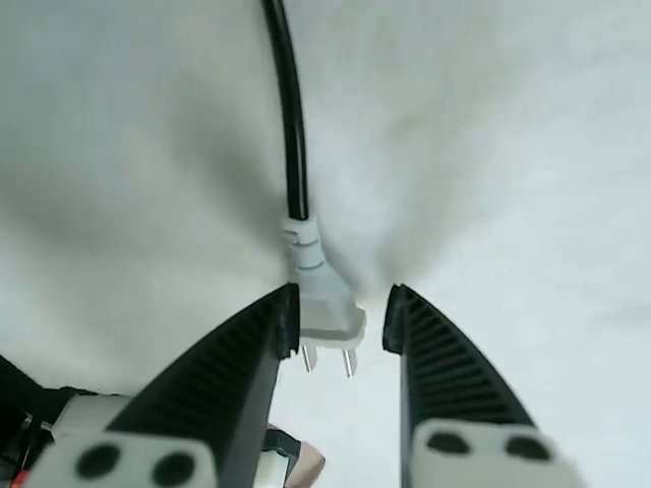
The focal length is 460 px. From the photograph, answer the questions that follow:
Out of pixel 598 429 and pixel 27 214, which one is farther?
pixel 598 429

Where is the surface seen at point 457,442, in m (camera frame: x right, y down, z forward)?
(0.022, 0.034, 0.076)

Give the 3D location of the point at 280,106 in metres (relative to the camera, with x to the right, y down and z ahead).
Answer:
(-0.009, -0.029, 0.101)

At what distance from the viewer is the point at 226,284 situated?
141mm

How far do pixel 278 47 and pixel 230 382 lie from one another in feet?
0.223

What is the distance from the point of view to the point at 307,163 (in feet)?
0.354

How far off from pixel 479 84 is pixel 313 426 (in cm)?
14.7

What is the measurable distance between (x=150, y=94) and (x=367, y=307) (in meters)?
0.081

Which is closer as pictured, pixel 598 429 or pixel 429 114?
pixel 429 114

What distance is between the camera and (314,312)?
0.420 ft

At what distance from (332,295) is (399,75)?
0.196 feet

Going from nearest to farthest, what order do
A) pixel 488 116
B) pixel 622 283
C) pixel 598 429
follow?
pixel 488 116 < pixel 622 283 < pixel 598 429

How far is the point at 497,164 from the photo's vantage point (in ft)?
0.327

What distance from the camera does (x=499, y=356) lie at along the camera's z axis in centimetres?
14.0

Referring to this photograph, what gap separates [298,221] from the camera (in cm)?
11.7

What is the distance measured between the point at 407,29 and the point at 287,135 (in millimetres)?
33

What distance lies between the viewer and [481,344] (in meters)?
0.138

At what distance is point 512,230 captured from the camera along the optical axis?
110mm

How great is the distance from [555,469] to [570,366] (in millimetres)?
76

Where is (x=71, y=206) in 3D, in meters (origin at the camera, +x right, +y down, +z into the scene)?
(-0.070, -0.009, 0.130)

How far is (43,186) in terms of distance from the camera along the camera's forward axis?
0.416 feet

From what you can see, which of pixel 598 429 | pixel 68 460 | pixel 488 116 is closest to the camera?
pixel 68 460
